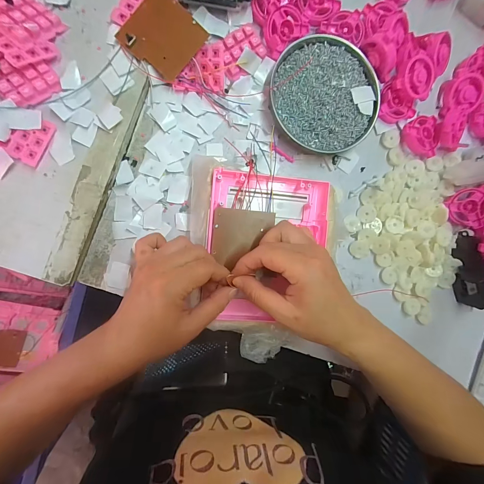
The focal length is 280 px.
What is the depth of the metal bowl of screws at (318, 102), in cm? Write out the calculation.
Edge pixels: (324, 34), (324, 154)
Actual size ≈ 14.9 cm
Apparent size = 154 - 34 = 120 px
Distance from the camera = focal length · actual size / apparent size = 280 · 14.9 / 120 = 34.8 cm
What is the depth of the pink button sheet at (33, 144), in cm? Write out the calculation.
Edge pixels: (46, 120), (22, 163)
Actual size ≈ 5.2 cm
Apparent size = √((46 - 22)² + (163 - 120)²) = 49 px
Distance from the camera = focal length · actual size / apparent size = 280 · 5.2 / 49 = 29.7 cm
